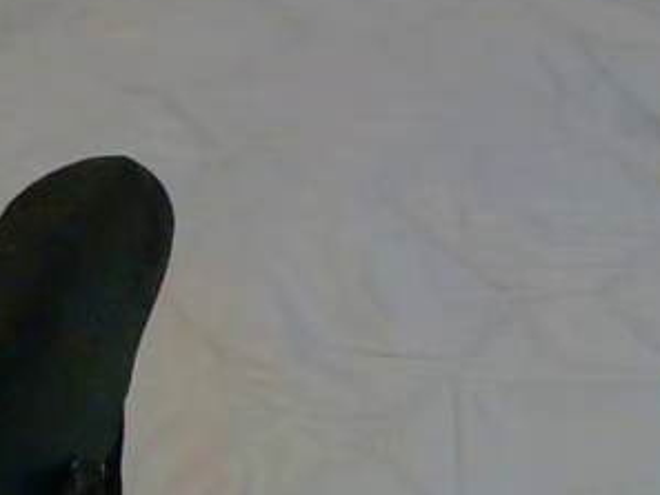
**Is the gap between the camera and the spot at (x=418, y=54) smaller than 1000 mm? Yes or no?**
Yes

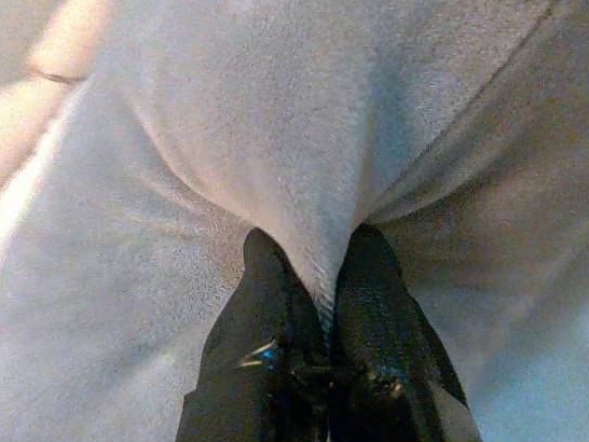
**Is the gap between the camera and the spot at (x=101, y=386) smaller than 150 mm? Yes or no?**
Yes

